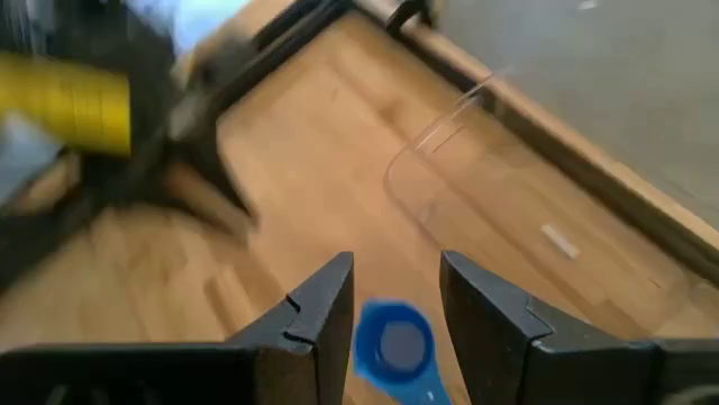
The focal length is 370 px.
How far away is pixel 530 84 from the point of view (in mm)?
479

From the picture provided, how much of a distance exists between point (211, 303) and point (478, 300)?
440 mm

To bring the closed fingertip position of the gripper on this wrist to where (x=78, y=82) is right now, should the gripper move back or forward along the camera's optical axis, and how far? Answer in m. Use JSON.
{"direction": "forward", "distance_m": 0.051}

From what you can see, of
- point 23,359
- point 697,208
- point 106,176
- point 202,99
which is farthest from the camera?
point 697,208

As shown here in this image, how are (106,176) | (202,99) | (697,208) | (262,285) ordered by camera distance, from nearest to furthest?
(106,176) < (202,99) < (697,208) < (262,285)

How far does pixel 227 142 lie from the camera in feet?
1.785

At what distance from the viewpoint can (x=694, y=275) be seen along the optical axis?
0.322 meters

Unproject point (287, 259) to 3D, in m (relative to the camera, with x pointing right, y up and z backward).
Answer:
(-0.096, -0.067, -0.442)

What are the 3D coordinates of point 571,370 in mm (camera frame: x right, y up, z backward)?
(28, -23, -49)

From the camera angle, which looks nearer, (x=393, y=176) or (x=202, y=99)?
(x=202, y=99)

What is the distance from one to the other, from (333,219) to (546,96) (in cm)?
31.4

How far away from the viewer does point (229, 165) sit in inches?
20.72

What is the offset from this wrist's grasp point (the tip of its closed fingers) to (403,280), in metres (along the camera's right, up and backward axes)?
(0.031, -0.064, -0.284)

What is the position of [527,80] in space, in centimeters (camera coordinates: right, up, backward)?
(21.6, 16.4, -48.4)

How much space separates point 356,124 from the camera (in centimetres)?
49.0

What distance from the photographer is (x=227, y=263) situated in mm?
463

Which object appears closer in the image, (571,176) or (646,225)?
(646,225)

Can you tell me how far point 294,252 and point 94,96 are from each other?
30.3 centimetres

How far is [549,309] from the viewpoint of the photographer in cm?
6.9

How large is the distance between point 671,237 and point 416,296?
0.795 feet

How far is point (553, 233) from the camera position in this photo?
0.368m

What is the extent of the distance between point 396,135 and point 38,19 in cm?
35.2

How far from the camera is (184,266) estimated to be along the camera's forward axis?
0.481 metres

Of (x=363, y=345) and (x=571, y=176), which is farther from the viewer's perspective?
(x=571, y=176)

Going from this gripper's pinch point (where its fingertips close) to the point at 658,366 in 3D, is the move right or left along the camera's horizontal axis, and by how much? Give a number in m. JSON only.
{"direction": "right", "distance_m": 0.019}

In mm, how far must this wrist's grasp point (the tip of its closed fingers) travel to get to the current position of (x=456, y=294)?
23

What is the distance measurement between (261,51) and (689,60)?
1.893 ft
